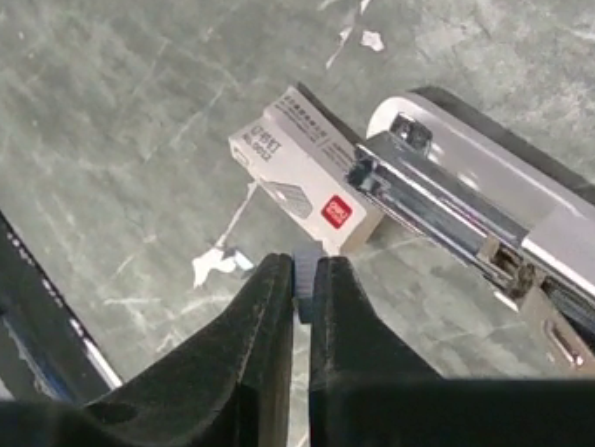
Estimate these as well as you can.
> Planning a pinch grasp on the box at pixel (290, 147): how wide is it?
33mm
> Need to know how long the box at pixel (290, 147) is before moving on.
53mm
> Range to the stapler at pixel (573, 269)?
197mm
